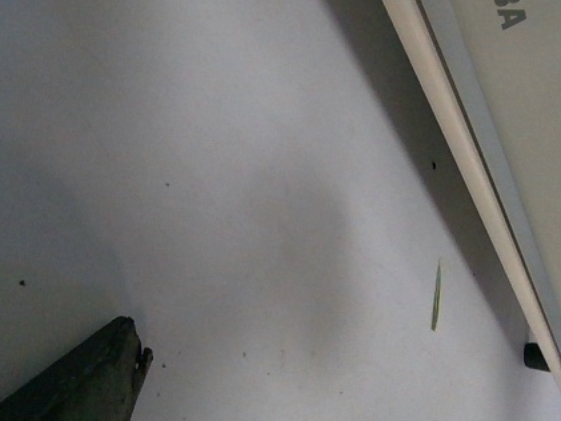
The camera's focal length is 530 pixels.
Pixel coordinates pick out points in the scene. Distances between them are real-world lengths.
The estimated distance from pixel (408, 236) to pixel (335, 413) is 3.0 in.
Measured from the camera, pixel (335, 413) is 6.3 in away.
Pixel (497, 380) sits 11.6 in from the camera.
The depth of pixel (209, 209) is 4.8 in.
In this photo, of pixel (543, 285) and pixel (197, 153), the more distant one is pixel (543, 285).
